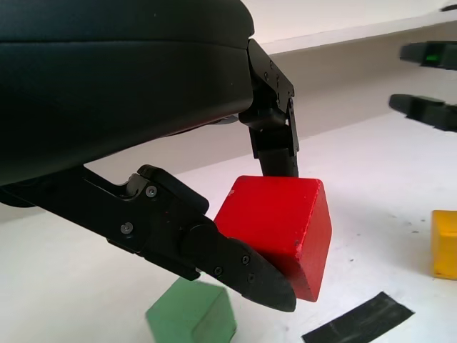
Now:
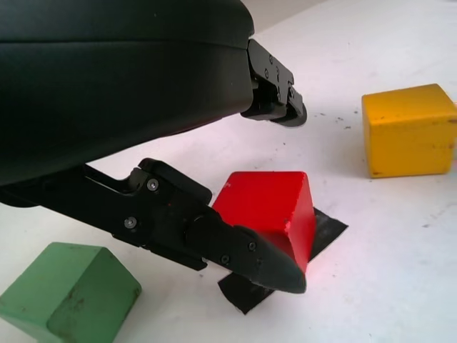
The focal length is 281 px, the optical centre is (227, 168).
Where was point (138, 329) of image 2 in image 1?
out of view
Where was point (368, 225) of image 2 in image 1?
[433, 316]
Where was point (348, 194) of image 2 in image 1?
[414, 286]
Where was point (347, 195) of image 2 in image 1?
[413, 287]
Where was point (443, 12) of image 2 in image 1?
out of view
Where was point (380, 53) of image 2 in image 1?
[443, 171]
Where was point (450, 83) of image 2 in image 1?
out of view
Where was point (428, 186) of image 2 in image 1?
out of view
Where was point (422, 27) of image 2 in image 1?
out of view
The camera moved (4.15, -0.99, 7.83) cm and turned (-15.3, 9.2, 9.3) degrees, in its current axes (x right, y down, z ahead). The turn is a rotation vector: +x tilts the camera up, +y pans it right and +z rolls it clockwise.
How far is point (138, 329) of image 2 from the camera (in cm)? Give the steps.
Match in image 1: out of view, so can't triangulate
Depth by eye ≈ 16.4 cm
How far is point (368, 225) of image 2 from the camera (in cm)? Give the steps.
Match in image 1: (433, 316)
Lens distortion: small
With the camera's turn undone = (433, 316) rotated by (15.3, -9.2, -9.3) degrees = (370, 196)
Parallax in y = 196 − 225 = -29 px
Pixels from centre = 196 − 168 = 28 px
Depth = (focal length × move down − pixels from centre × move ahead) ÷ parallax = (281 × (-0.99) − 28 × 7.83) ÷ (-29) = (-278.19 − 219.24) ÷ (-29) = -497.43 ÷ (-29) = 17.2 cm
